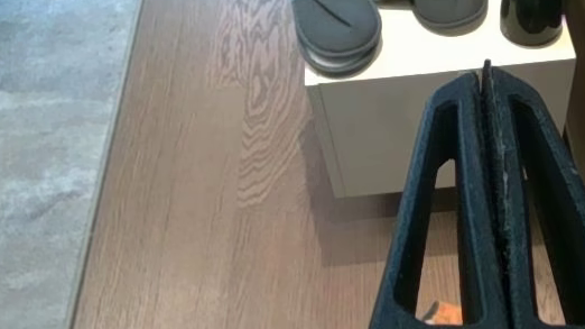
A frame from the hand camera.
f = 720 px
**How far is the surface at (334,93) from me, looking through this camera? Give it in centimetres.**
100.6 cm

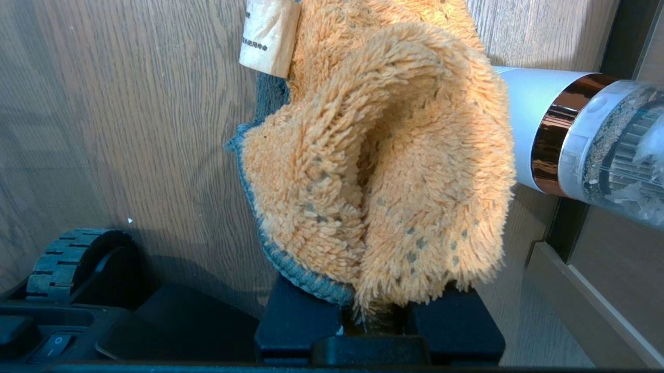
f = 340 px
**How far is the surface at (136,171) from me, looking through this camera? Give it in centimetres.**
44.0 cm

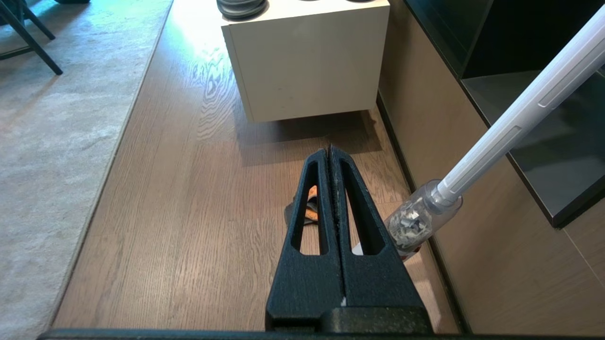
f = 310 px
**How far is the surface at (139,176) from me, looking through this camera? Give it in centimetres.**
93.5 cm

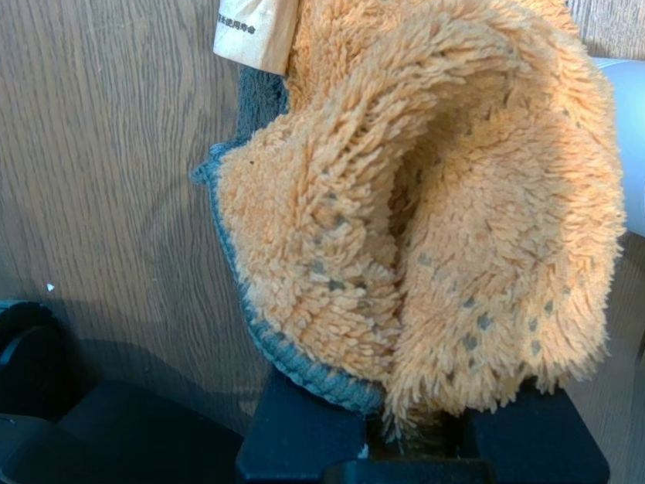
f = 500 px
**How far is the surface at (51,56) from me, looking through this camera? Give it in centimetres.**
39.5 cm

